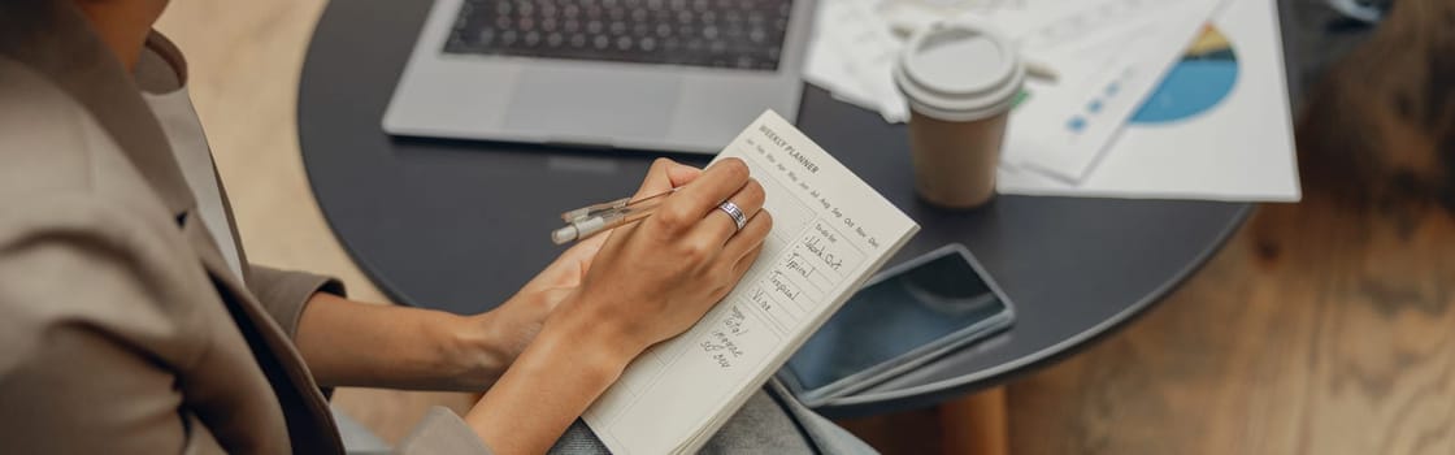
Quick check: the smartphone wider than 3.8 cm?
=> yes
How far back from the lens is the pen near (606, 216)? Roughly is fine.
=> 112 cm
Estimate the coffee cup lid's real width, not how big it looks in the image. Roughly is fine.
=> 8 cm
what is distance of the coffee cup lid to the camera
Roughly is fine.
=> 119 cm
